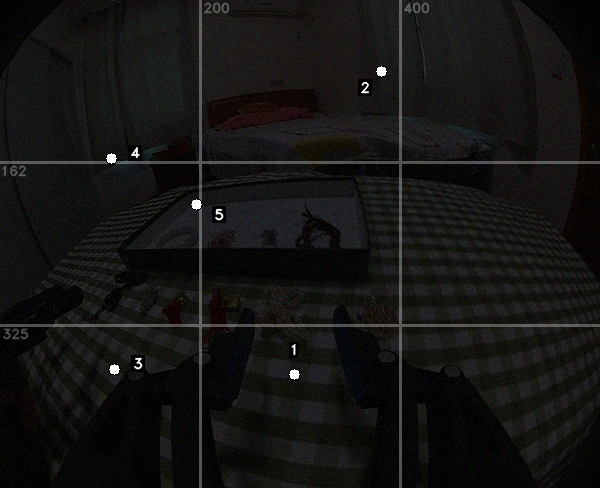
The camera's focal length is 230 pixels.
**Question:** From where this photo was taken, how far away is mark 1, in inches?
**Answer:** Around 5.7 inches.

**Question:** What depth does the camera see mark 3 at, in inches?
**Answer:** Around 5.8 inches.

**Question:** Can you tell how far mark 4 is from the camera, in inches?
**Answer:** Around 65.3 inches.

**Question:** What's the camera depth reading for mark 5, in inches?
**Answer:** Around 17.0 inches.

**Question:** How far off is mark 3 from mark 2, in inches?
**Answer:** Around 88.7 inches.

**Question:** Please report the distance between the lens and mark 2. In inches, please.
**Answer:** Around 53.0 inches.

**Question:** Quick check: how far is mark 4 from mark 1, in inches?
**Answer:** Around 104.5 inches.

